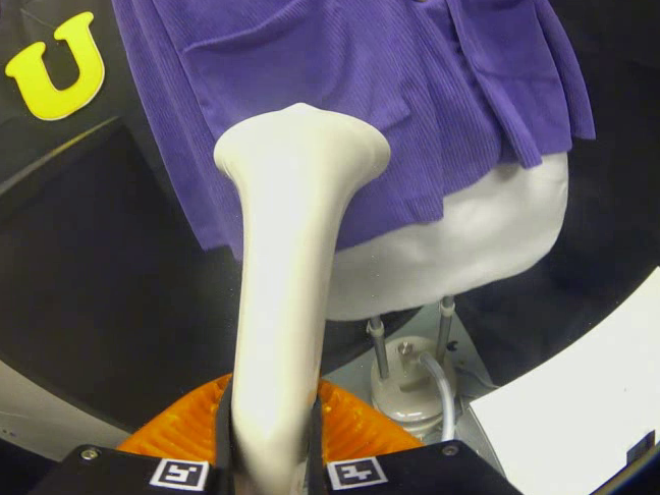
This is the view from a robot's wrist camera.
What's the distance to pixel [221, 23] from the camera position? 18.4 centimetres.
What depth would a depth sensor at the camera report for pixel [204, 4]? 17.2 centimetres.
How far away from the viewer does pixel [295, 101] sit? 22.5 centimetres.
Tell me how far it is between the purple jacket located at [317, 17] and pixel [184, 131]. 15.2 centimetres.
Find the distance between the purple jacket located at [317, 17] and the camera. 19.2 centimetres.
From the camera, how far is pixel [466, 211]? 30.2 centimetres.
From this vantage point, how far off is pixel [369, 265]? 31.4 centimetres.
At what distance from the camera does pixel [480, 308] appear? 124.7 centimetres.
